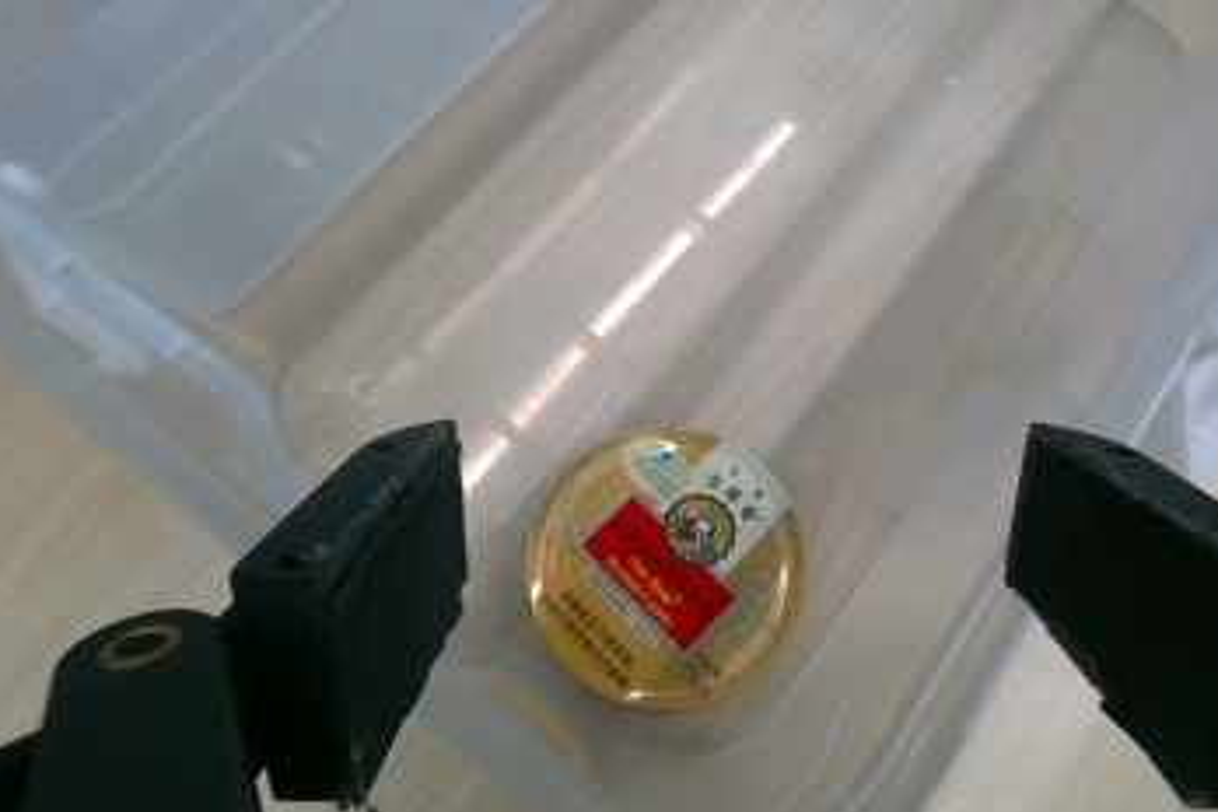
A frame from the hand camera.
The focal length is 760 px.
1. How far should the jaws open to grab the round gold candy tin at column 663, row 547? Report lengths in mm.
69 millimeters.
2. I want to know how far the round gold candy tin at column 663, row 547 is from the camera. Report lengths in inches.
7.5 inches.
